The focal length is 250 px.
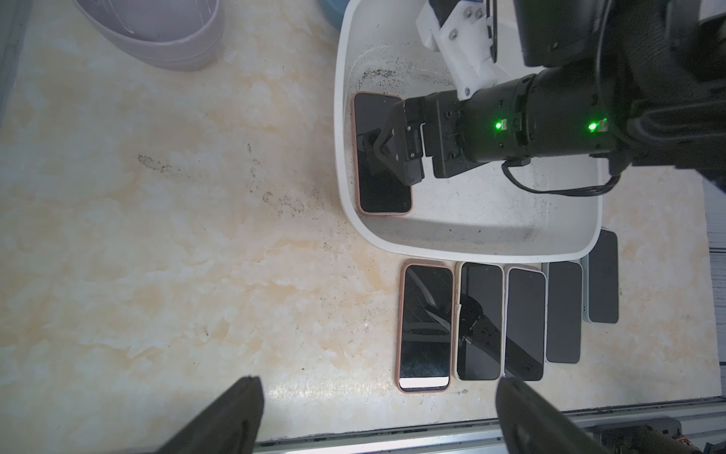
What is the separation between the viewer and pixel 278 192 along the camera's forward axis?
292 millimetres

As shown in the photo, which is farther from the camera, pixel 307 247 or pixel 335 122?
pixel 307 247

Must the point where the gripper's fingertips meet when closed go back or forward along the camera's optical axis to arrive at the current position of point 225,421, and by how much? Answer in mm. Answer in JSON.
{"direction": "back", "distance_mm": 24}

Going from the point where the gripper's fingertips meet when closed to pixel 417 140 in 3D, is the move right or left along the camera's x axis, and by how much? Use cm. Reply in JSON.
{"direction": "right", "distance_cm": 4.2}

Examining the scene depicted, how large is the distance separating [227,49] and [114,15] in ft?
0.304

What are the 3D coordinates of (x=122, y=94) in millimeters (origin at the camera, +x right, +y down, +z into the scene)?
(-250, -134, 257)

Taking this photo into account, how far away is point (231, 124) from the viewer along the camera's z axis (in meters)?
0.284

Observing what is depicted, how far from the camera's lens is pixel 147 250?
0.823 ft

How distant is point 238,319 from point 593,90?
0.334 m

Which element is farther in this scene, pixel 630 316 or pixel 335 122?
pixel 630 316

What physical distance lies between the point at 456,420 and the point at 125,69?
1.747 ft

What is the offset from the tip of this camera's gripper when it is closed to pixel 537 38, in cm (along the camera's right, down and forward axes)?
(9.6, -15.7, 5.0)

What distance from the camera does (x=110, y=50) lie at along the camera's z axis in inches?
10.14

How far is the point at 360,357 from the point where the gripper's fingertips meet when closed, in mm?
224

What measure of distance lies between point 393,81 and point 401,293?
264mm

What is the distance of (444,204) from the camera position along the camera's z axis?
0.350m

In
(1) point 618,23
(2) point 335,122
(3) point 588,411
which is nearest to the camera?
(1) point 618,23

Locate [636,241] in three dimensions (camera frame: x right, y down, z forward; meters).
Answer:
(0.482, 0.009, 0.456)

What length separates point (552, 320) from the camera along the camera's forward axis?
0.378 metres

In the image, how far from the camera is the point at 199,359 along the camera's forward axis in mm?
255

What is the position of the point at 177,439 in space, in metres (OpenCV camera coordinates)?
(-0.047, 0.047, 0.062)

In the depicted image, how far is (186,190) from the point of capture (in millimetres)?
265

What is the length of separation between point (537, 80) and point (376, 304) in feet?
0.818

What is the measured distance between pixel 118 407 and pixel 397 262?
1.000 ft

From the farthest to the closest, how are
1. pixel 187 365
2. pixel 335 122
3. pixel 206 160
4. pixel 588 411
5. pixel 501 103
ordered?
1. pixel 588 411
2. pixel 206 160
3. pixel 187 365
4. pixel 335 122
5. pixel 501 103

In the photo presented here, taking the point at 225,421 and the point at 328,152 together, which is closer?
the point at 225,421

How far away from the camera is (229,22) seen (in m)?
0.293
